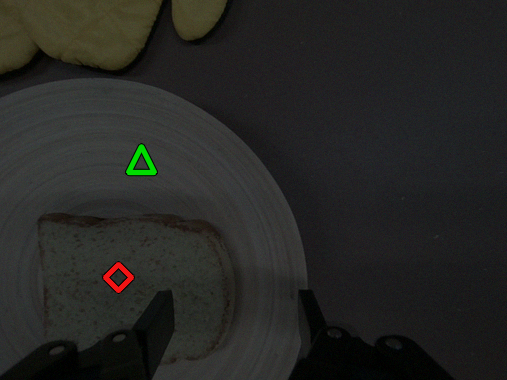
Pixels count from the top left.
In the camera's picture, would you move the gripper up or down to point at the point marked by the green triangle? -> Up.
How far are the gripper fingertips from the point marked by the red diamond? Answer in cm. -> Approx. 11.0 cm.
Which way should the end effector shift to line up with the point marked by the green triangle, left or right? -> Left.
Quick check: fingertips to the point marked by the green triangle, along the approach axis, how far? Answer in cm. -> Approx. 7.6 cm.
